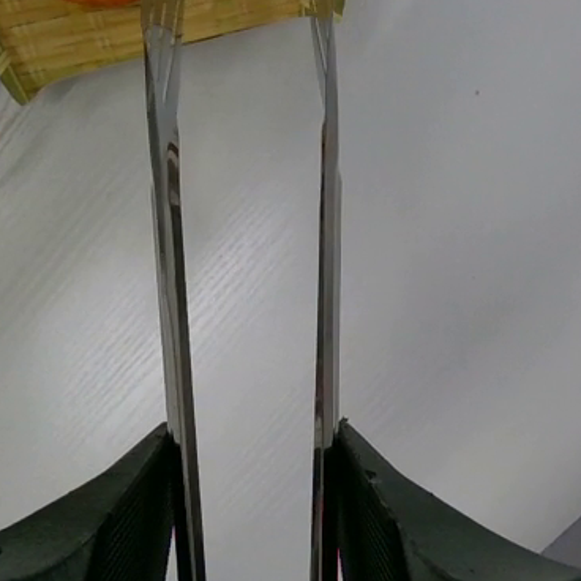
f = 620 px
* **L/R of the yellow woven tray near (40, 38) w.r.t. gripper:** left
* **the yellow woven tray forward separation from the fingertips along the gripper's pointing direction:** 15 cm
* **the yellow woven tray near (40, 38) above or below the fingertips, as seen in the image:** above
